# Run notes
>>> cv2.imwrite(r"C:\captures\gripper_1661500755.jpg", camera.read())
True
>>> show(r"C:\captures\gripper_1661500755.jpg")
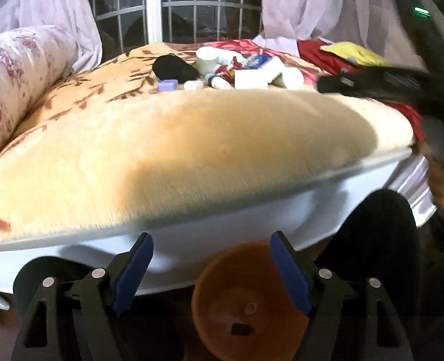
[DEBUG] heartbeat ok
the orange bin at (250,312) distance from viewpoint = 420 millimetres.
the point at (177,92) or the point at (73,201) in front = The point at (73,201).
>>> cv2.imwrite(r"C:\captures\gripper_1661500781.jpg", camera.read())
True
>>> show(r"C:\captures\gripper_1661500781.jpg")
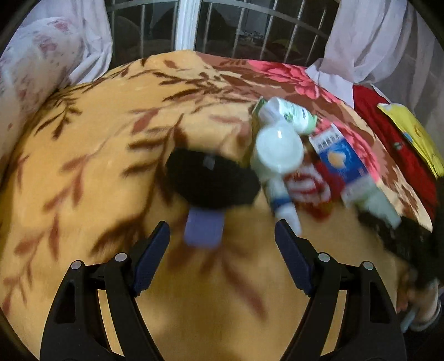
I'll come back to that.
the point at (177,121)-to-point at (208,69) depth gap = 138 millimetres.
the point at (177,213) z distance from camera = 150 millimetres.
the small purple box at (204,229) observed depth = 135 millimetres.
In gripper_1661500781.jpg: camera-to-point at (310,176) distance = 160 millimetres.
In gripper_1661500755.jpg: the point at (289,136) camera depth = 173 millimetres.
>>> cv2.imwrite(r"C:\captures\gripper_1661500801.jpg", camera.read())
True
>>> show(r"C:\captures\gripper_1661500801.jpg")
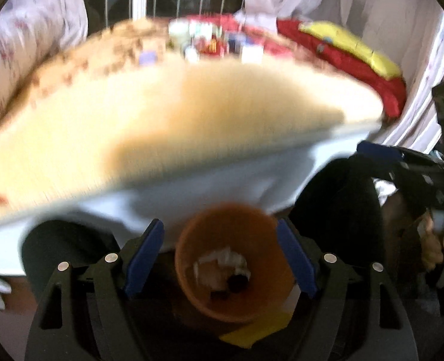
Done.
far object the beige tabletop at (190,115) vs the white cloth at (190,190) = The white cloth.
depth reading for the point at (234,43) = 313 millimetres.
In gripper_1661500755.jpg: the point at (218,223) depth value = 250 millimetres.
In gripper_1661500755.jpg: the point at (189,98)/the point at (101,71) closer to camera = The point at (189,98).
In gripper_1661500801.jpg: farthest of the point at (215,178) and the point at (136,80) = The point at (215,178).
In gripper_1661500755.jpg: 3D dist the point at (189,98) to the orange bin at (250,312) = 510 millimetres.
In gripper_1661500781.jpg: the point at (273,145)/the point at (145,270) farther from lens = The point at (273,145).
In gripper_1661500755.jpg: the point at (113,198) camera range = 133 millimetres.
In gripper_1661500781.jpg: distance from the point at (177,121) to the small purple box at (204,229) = 151 millimetres.
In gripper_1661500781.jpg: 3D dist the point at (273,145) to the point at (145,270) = 127 millimetres.
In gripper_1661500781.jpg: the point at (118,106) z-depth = 228 millimetres.
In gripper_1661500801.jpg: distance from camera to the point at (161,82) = 168 millimetres.
